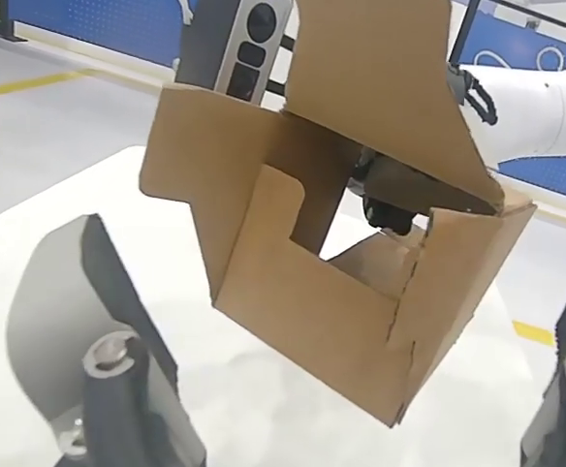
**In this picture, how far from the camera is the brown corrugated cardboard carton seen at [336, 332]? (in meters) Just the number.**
0.16

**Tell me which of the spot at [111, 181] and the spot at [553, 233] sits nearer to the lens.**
spot at [111, 181]

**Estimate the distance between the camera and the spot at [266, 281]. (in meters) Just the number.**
0.16

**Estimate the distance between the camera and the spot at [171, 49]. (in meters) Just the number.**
3.22

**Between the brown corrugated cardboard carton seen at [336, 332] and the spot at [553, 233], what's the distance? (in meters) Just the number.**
3.03

